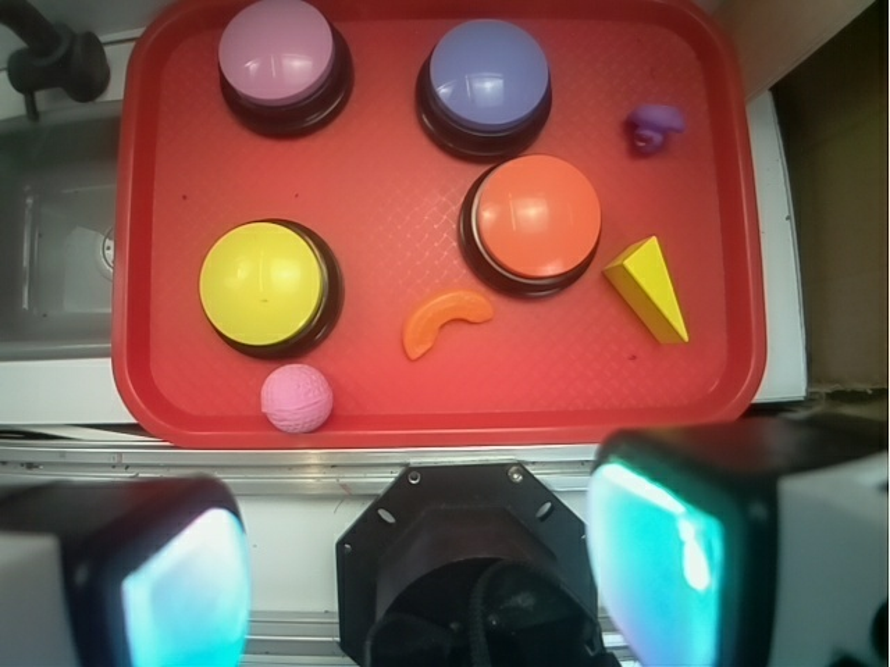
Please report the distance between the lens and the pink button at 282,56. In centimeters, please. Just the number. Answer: 26.6
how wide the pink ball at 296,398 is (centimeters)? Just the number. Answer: 4.0
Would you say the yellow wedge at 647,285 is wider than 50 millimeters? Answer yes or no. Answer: No
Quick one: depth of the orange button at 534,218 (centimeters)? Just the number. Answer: 26.4
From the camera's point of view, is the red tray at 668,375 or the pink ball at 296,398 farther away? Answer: red tray
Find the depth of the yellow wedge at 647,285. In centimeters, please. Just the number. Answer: 26.7
